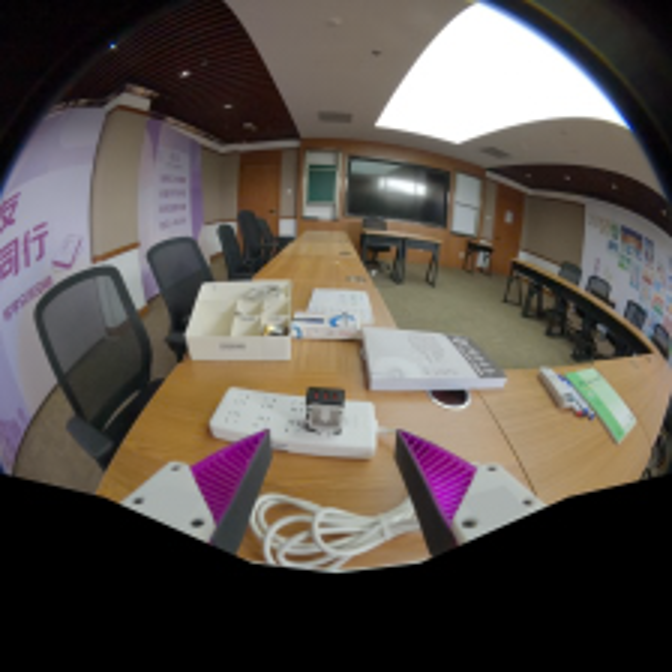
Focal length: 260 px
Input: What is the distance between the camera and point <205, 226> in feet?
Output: 13.2 feet
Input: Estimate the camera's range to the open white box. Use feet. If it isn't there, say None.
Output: 1.6 feet
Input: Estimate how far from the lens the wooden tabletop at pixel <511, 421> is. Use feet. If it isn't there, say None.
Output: 1.2 feet
